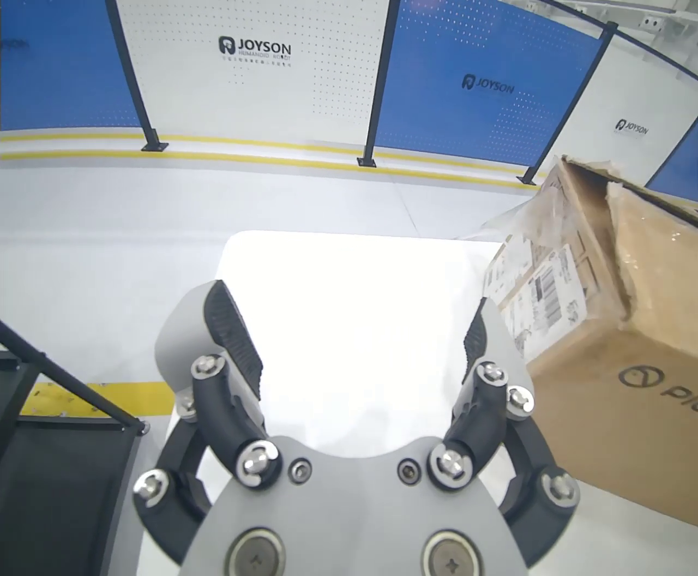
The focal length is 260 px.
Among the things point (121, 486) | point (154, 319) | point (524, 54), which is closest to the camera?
point (121, 486)

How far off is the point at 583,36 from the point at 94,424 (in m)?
3.020

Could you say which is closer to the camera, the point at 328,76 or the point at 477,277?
the point at 477,277

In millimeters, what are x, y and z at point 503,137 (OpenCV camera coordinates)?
(1131, -1161, 1945)

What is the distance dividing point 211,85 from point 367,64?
3.116ft

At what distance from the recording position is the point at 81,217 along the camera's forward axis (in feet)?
3.741

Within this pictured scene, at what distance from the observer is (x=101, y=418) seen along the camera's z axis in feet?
1.968

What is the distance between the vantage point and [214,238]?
120.0cm

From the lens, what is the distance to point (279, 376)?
0.770 ft

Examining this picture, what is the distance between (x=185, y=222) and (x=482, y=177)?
7.031ft

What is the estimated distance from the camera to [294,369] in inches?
9.49

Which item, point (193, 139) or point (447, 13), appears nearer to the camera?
point (447, 13)

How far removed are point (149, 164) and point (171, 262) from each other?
929mm

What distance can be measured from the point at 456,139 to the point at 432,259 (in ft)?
6.564

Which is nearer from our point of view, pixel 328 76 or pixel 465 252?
pixel 465 252

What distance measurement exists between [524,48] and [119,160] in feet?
8.599

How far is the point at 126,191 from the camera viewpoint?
4.313 feet

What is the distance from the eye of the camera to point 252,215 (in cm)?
135.1

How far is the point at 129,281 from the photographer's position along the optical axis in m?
0.958

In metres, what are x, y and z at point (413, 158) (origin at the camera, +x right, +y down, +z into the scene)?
(0.450, -1.017, 2.027)

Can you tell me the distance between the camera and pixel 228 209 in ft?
4.461

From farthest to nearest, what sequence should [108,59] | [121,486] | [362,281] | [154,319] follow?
[108,59] > [154,319] > [121,486] > [362,281]

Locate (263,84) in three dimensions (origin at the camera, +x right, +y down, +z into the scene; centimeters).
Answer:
(-56.8, -124.0, 153.1)
